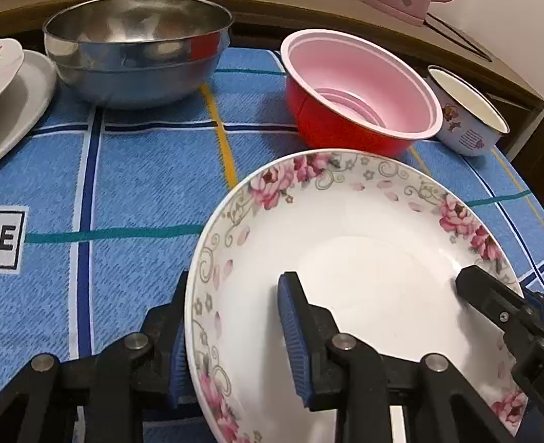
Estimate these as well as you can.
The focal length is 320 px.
point-to-point distance the surface at (172,220)–the surface at (424,207): 14 cm
camera-nearest of the surface at (418,149) and the surface at (424,207): The surface at (424,207)
the surface at (450,167) depth (from camera): 25 cm
